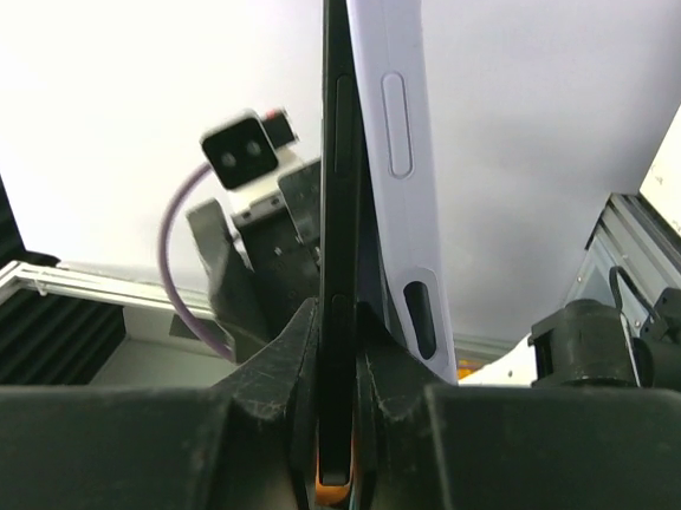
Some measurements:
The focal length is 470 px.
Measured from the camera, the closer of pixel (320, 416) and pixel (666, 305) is pixel (320, 416).
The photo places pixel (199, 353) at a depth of 137.8 in.
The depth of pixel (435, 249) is 3.6 in.
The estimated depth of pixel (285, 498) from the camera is 2.4 in.
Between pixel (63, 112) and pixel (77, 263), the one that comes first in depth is pixel (63, 112).
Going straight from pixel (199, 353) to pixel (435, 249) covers 143.6 in.
